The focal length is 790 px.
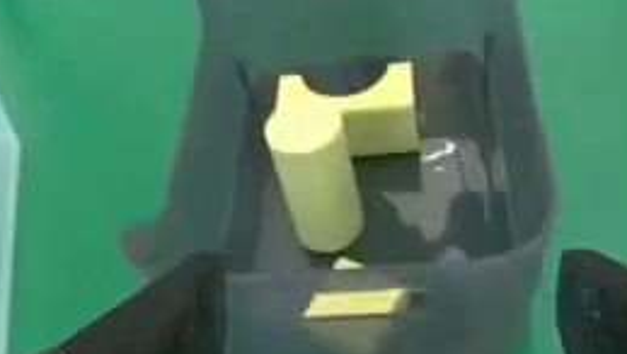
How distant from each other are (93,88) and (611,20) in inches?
10.71

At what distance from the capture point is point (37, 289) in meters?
0.34

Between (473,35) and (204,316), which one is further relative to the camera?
(473,35)

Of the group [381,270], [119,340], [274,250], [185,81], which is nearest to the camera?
[119,340]

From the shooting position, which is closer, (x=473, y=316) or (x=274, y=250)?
(x=473, y=316)

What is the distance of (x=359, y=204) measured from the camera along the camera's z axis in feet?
1.05

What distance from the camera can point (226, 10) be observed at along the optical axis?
364mm

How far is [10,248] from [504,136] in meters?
0.23

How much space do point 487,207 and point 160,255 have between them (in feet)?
0.45

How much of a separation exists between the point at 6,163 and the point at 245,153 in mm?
118

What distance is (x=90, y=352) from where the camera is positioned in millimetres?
74

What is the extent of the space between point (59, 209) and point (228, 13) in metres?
0.12

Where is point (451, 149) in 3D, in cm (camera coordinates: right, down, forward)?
(6.1, -1.3, 35.0)

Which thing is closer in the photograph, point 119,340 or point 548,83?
point 119,340

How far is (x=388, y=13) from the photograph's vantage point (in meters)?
0.38

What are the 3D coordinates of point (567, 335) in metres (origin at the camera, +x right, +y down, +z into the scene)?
(0.033, 0.021, 0.103)

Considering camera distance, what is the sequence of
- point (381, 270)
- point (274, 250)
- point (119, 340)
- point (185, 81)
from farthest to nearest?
point (185, 81), point (274, 250), point (381, 270), point (119, 340)

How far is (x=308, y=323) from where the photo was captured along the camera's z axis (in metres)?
0.25

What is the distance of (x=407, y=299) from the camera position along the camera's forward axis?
0.775 feet

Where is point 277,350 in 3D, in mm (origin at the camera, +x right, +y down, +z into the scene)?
(-12, 58, 268)

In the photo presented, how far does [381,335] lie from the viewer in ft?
0.84

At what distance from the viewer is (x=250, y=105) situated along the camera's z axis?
15.21 inches

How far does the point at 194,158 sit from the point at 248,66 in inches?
3.51
